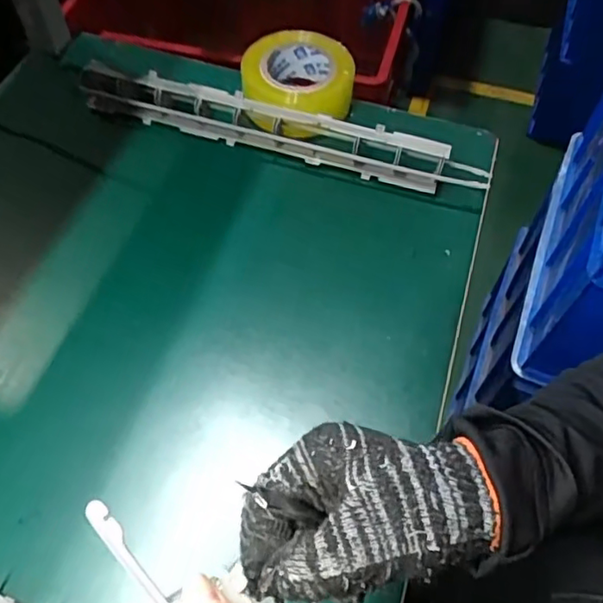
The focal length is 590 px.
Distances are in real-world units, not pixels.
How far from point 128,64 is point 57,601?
2.039ft

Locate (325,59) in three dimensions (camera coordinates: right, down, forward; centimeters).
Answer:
(3.0, -29.5, 70.7)

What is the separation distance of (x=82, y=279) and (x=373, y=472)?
420mm

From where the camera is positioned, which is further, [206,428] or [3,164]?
[3,164]

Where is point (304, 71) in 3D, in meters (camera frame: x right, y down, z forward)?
(0.005, -0.291, 0.731)

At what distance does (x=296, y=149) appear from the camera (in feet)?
2.14

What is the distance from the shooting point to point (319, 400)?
53.4 cm

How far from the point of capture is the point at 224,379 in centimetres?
53.9

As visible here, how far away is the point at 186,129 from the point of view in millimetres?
679

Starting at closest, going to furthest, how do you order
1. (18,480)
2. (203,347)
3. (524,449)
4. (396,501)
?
(396,501) < (524,449) < (18,480) < (203,347)

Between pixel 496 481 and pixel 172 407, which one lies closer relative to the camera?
pixel 496 481

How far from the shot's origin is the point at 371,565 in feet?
0.82

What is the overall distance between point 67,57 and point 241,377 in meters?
0.49

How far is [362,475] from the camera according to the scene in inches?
10.40

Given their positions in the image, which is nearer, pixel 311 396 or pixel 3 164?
pixel 311 396

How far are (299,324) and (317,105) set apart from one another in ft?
0.84

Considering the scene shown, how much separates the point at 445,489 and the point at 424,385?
0.27m

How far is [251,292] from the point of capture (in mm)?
589

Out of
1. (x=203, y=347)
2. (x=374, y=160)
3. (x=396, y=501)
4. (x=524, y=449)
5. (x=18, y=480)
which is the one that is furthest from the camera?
(x=374, y=160)

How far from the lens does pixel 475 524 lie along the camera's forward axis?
0.26 m

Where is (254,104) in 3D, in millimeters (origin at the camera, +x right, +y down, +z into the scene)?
(-51, -216, 639)

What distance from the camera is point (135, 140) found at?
686 millimetres

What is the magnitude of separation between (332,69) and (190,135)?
192 mm
